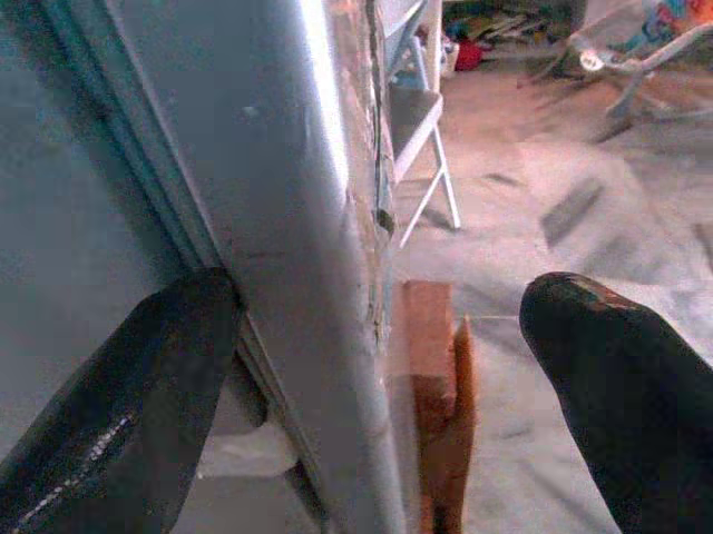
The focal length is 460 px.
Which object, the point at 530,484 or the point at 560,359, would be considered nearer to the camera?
the point at 560,359

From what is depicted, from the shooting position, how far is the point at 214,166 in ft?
0.26

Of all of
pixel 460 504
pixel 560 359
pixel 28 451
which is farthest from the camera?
pixel 460 504

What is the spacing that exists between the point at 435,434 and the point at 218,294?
79.2 cm

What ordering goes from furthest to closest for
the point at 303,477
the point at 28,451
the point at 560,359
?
the point at 303,477 > the point at 560,359 > the point at 28,451

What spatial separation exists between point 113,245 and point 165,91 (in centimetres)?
3.2

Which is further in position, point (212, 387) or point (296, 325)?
point (296, 325)

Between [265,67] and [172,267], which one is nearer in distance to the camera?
[265,67]

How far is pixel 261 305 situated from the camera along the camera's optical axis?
101 mm

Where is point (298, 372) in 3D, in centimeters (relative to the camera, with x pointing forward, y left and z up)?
(11.8, 1.6, -2.8)

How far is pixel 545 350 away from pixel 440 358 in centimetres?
66.1

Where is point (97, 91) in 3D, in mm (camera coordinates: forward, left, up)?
(72, 42, 28)

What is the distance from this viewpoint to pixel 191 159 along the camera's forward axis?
77 mm

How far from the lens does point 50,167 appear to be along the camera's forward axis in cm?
7.3

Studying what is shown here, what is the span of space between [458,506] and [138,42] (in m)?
0.78

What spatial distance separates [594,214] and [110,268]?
1200 mm

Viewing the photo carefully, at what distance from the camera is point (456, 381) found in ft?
2.73

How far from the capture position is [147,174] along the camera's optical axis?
80 mm

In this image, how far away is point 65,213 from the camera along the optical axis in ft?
0.26

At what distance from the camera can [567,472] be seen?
776 millimetres

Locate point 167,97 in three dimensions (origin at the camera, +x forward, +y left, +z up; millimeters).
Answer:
(71, 30, 27)

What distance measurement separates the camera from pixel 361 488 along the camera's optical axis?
17.4cm

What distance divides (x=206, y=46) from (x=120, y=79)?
0.02 m
